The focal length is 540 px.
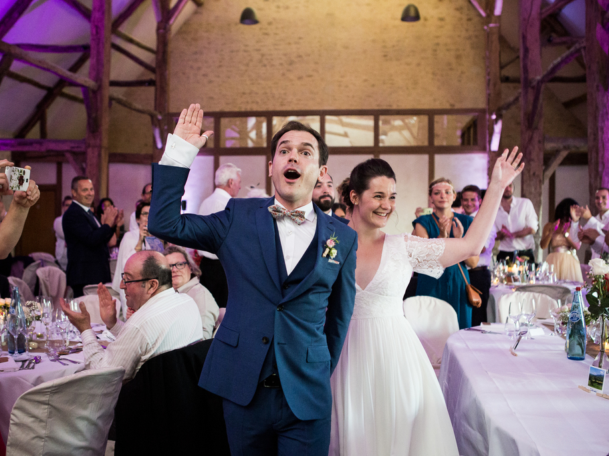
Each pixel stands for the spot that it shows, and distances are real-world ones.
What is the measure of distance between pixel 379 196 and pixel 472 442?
977 mm

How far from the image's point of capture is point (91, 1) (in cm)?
978

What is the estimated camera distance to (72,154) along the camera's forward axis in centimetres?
1040

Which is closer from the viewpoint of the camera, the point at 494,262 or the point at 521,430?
the point at 521,430

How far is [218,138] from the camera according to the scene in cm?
1131

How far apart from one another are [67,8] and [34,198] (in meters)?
8.82

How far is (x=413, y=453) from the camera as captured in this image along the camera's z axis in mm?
1991

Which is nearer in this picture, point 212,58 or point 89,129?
point 89,129

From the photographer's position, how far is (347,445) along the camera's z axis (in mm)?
2013

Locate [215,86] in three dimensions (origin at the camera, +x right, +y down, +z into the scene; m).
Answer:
(-1.96, -3.12, 12.00)

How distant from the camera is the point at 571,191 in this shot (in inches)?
446

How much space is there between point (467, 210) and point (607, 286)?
3.37 m

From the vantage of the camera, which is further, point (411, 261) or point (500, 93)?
point (500, 93)

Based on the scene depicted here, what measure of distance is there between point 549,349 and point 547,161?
9600 mm

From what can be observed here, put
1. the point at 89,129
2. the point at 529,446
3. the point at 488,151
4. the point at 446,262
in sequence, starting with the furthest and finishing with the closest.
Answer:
the point at 488,151, the point at 89,129, the point at 446,262, the point at 529,446

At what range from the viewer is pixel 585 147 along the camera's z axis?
374 inches

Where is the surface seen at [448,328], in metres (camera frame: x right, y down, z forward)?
(0.86, 0.60, 3.25)

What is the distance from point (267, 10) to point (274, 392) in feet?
38.8

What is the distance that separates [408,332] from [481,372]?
325 millimetres

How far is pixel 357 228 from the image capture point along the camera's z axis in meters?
2.33

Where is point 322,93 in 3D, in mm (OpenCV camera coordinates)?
(391, -2923, 11788)

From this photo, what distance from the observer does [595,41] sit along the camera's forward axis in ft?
20.5

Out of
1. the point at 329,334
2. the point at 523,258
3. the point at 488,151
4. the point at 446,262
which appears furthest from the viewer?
the point at 488,151
